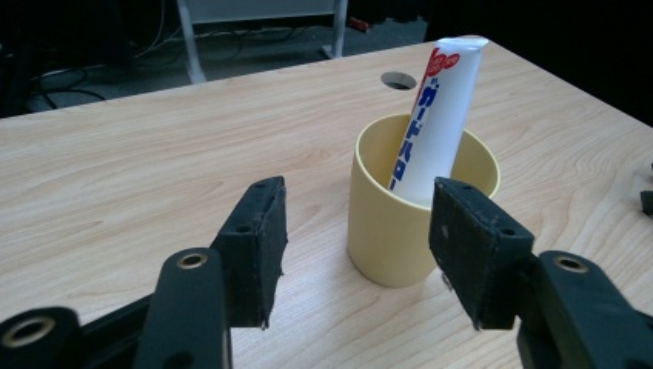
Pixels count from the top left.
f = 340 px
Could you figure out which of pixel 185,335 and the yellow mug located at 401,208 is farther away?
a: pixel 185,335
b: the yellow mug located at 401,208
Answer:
b
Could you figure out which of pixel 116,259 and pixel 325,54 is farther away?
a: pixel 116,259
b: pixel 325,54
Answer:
b
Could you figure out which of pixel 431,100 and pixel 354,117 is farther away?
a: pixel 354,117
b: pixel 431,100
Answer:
a
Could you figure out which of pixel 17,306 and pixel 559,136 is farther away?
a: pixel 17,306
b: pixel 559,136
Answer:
b
